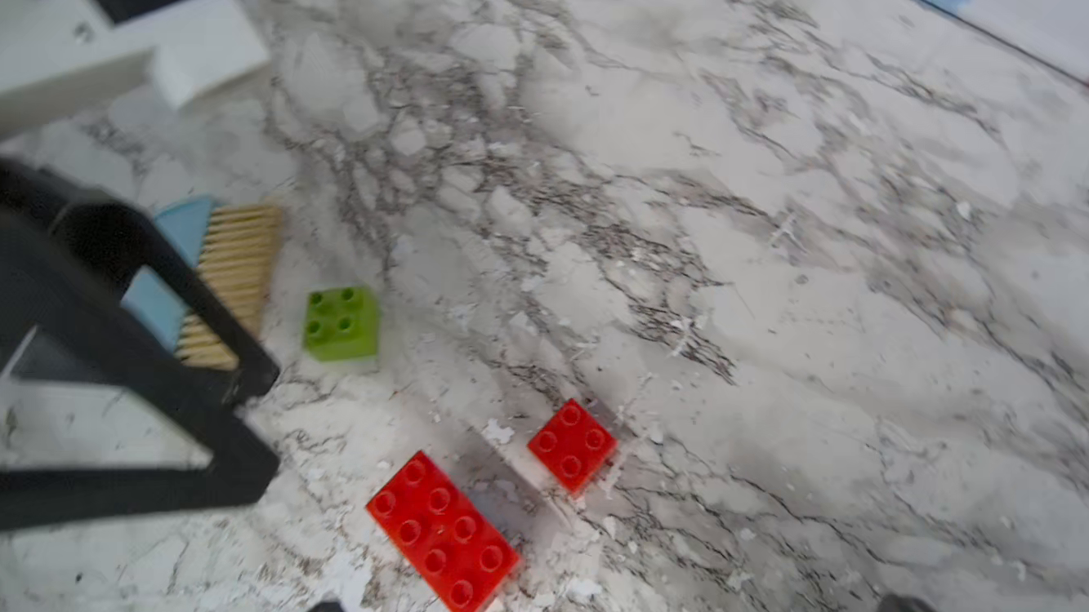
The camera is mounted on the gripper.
Query: How long is the long red studded plastic brick at <431, 521> at its longest point in cm? A rough figure will do. Just the number.
Result: 6
Query: What distance is the long red studded plastic brick at <431, 521> from the camera at in cm? A rough figure will do. Just the number.
Result: 23
